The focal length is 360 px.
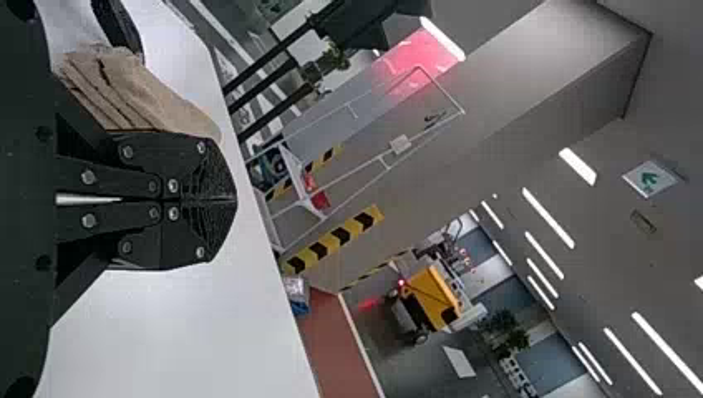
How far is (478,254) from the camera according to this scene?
13579 mm

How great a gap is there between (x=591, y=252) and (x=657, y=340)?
1.36m

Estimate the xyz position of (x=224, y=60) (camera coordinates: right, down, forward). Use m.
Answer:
(-1.704, -1.764, 4.613)

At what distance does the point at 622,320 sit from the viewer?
5854mm

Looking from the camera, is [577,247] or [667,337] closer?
[667,337]

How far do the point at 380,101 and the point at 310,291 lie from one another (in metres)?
1.58

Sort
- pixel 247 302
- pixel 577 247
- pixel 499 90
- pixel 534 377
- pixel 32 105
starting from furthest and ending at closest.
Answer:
pixel 534 377, pixel 577 247, pixel 499 90, pixel 247 302, pixel 32 105

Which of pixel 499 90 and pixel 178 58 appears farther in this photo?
pixel 499 90

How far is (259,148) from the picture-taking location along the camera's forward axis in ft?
10.28

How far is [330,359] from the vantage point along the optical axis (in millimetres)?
2580

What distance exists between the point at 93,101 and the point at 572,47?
2596mm

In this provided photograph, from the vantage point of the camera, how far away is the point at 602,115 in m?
2.60

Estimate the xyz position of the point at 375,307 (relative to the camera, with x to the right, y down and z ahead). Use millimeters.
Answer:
(216, 1283, 4190)

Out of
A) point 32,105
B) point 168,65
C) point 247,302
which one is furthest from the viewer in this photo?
point 168,65

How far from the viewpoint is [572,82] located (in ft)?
7.08

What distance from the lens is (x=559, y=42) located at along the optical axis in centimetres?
230.1

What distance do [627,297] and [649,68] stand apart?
4.09m

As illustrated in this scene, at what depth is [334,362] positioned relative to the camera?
8.520 ft

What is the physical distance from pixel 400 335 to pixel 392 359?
31.12 inches

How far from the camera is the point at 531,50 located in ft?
7.76

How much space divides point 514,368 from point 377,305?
408.04 inches

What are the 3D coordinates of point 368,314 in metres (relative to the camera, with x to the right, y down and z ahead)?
(0.128, 1.253, 3.857)

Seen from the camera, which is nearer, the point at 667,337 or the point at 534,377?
the point at 667,337
